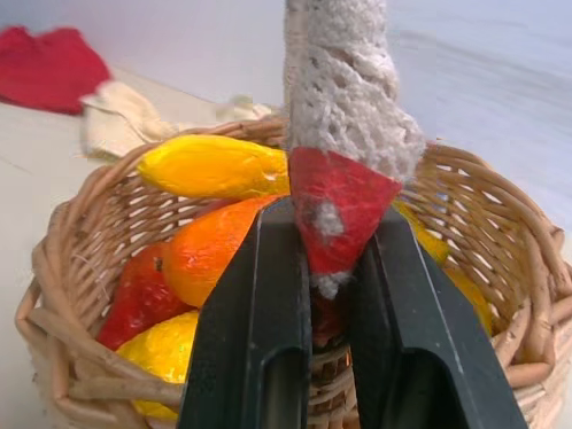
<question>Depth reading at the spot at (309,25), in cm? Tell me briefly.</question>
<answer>Maybe 6.8 centimetres.</answer>
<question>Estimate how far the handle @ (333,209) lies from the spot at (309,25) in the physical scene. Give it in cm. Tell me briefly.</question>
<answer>Somewhere around 2.8 centimetres.</answer>
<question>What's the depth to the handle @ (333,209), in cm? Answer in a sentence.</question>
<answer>The depth is 6.5 centimetres.</answer>
